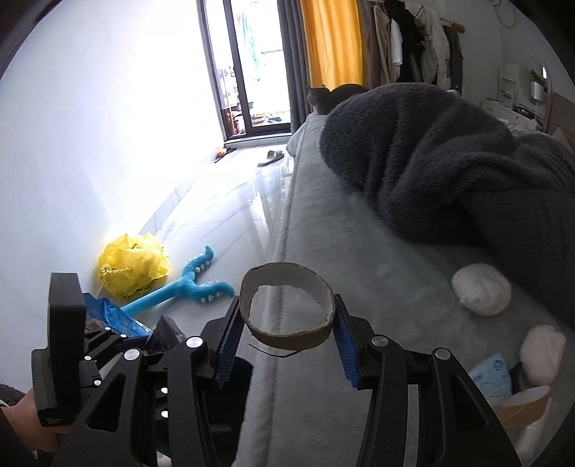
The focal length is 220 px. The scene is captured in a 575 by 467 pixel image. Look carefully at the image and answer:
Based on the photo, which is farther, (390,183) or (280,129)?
(280,129)

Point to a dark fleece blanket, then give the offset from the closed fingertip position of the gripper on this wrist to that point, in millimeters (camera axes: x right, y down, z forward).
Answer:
[449,169], offset (155, -107, 32)

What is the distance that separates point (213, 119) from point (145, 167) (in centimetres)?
105.9

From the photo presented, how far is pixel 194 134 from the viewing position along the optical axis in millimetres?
1492

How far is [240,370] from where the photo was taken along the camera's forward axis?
0.303 meters

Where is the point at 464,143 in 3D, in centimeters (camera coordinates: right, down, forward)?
(19.3, -10.8, 16.4)

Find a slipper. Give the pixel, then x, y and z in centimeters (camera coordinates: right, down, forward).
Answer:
(271, 156), at (-11.8, -66.4, 162.7)

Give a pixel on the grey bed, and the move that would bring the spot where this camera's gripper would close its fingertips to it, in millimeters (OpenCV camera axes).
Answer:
(341, 259), offset (60, -18, 111)

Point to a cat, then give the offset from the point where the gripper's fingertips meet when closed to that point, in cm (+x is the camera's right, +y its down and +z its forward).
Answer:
(323, 97), offset (16.5, -69.0, 70.5)

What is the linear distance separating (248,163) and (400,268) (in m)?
1.632

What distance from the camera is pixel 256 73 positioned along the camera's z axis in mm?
1642

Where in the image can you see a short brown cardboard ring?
(288,313)

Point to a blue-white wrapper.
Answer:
(492, 374)

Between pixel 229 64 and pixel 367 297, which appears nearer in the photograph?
pixel 367 297

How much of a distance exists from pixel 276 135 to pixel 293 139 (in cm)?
88.0

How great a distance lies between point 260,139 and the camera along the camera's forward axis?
6.339 feet

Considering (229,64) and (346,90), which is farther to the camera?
(229,64)

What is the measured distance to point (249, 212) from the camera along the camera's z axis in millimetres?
1135

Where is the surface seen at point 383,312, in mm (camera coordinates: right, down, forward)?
(88, 64, 179)

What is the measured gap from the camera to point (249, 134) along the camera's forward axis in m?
2.067

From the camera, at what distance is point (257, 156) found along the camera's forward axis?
1.736m

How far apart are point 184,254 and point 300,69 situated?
60.30 inches

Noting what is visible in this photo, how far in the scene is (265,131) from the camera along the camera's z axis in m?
2.048
